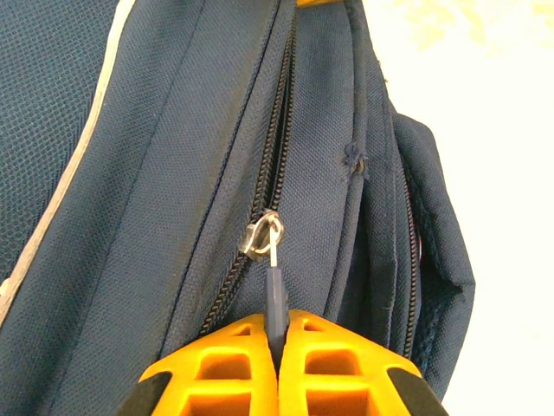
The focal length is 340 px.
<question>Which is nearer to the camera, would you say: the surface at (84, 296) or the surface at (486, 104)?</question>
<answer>The surface at (84, 296)</answer>
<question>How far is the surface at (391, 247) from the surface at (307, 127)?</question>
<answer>4.8 cm</answer>
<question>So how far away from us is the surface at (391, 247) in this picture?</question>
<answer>11.2 cm</answer>
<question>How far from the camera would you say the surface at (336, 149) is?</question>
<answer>10.9 cm</answer>
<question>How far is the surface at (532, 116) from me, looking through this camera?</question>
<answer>24.3 cm</answer>
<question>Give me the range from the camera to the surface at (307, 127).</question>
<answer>10.8 cm</answer>
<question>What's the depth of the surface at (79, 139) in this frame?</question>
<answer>9.7 cm</answer>
